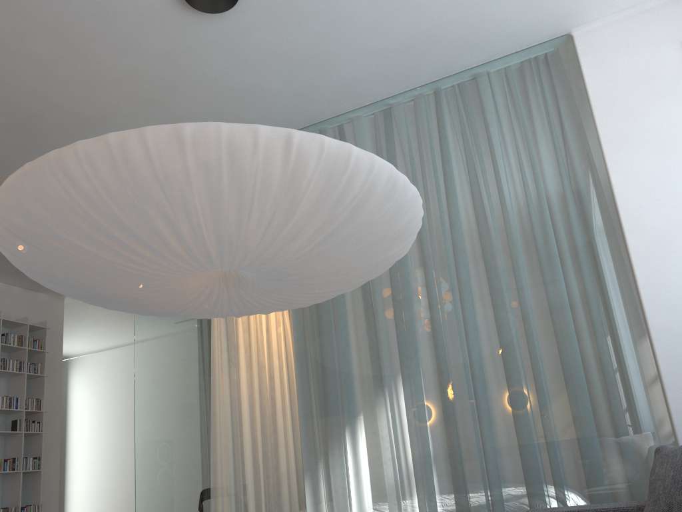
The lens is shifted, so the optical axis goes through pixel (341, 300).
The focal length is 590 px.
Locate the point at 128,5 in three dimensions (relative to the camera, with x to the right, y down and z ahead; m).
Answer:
(-0.91, -1.27, 2.53)

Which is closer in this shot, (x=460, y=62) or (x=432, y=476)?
(x=432, y=476)

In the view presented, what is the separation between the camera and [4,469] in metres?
4.90

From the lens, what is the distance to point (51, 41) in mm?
2681

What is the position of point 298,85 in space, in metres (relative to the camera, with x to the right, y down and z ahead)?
(-0.23, -1.15, 3.17)

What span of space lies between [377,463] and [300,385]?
0.60 meters

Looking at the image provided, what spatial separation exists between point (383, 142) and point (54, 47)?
1689 millimetres

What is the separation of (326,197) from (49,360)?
5067 mm

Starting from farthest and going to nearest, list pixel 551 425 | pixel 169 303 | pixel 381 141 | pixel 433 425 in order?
pixel 381 141 → pixel 433 425 → pixel 551 425 → pixel 169 303

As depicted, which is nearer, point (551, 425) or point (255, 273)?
point (255, 273)

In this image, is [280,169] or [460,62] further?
[460,62]

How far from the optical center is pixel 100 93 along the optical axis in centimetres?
306

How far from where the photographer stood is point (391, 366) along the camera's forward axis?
9.85 feet

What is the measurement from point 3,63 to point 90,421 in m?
6.27

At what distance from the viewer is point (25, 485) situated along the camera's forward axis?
5.23m

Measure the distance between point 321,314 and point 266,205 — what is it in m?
1.65

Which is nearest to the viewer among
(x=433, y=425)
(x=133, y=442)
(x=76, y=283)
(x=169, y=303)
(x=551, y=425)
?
(x=76, y=283)

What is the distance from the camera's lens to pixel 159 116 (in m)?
3.30

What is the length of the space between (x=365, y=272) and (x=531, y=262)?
1037mm

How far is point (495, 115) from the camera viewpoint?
3.07 meters

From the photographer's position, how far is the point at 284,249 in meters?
1.82

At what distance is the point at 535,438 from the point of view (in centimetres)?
265

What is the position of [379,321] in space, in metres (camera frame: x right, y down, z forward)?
(0.20, 0.11, 3.08)
